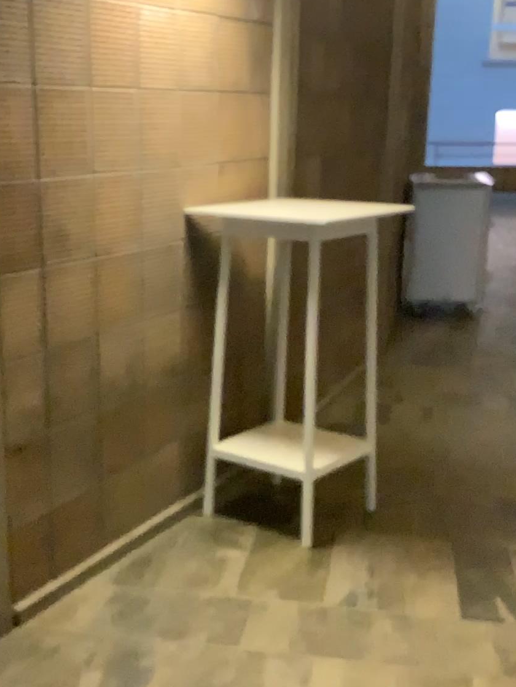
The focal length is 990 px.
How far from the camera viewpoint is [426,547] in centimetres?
353

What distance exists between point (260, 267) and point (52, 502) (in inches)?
59.5

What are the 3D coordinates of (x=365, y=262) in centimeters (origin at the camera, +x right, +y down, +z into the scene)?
(38, -29, 356)

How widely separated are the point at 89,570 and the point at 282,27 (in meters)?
2.35

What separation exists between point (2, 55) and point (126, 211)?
0.72 metres

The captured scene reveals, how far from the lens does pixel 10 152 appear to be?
2.69m

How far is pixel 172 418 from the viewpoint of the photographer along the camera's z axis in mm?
3650

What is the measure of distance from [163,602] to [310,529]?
2.31 feet

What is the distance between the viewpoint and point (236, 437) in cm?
380

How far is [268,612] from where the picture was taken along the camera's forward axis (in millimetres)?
3041

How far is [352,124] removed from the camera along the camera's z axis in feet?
16.1

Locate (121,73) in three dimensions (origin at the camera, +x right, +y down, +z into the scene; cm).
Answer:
(-42, -83, 309)

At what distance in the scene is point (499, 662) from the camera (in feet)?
9.16

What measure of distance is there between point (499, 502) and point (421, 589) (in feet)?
2.88

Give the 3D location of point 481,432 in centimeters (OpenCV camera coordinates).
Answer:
(106, 43, 474)

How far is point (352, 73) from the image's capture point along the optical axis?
16.0 feet

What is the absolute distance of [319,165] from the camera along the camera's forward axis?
4.58 meters
